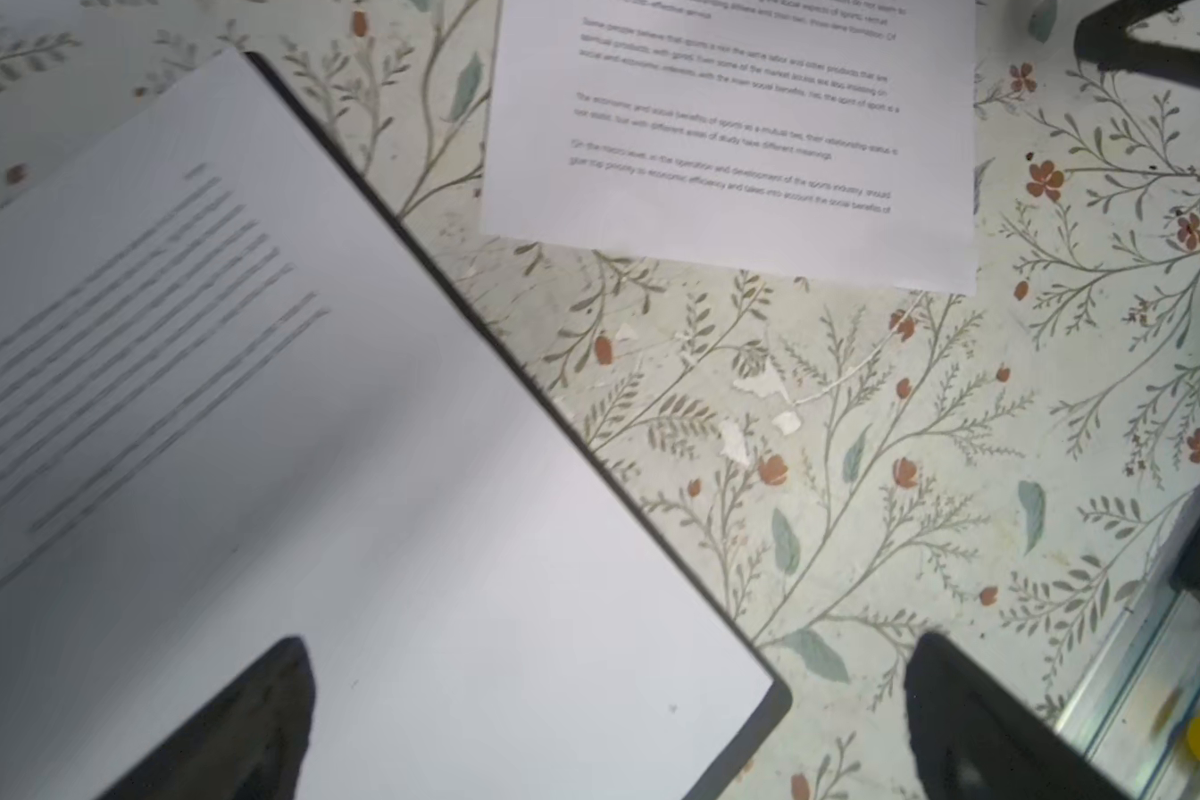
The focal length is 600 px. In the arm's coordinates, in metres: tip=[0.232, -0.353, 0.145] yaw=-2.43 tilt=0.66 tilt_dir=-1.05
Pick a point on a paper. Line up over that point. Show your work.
Paper: at (729, 115)
Where the gripper would land: (551, 542)
Error right in the picture: about 0.073 m
Error up in the picture: about 0.159 m
Picture right, in the arm's axes = (cos(yaw), sin(yaw)) = (cos(-2.43), sin(-2.43)) = (-0.757, -0.653)
Picture up, in the arm's axes = (-sin(yaw), cos(yaw)) = (0.653, -0.757)
Move = error right * picture right + error up * picture up = 0.073 * (-0.757, -0.653) + 0.159 * (0.653, -0.757) = (0.049, -0.168) m
New position = tip + move = (0.232, -0.353) + (0.049, -0.168) = (0.281, -0.521) m
Length of the move = sqrt(0.049^2 + (-0.168)^2) = 0.175 m
Lined up before moving (within 0.02 m)? 0.175 >= 0.02, so no
